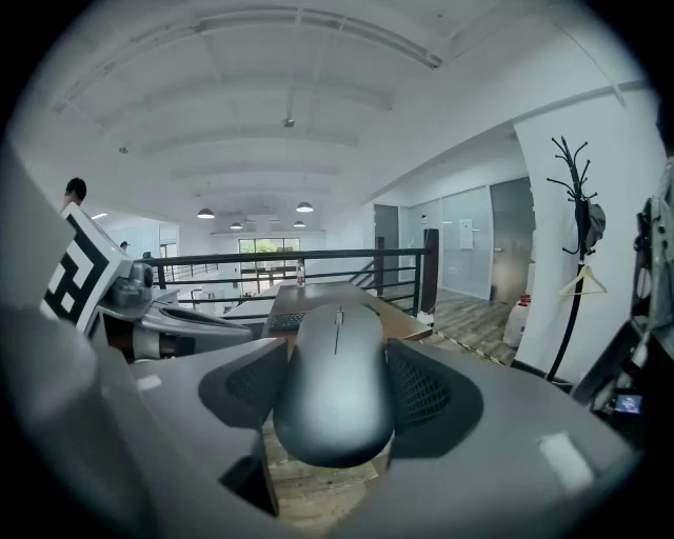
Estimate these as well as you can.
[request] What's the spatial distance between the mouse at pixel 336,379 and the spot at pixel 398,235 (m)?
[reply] 4.99 m
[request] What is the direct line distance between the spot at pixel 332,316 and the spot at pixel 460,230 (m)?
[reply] 4.26 m
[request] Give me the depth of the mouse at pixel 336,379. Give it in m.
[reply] 0.07 m
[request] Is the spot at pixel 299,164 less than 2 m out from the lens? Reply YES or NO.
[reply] NO
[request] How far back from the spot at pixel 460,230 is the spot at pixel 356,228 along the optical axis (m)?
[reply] 1.26 m
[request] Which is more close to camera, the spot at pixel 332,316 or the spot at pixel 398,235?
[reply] the spot at pixel 332,316
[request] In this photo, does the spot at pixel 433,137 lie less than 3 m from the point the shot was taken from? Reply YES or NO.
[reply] YES
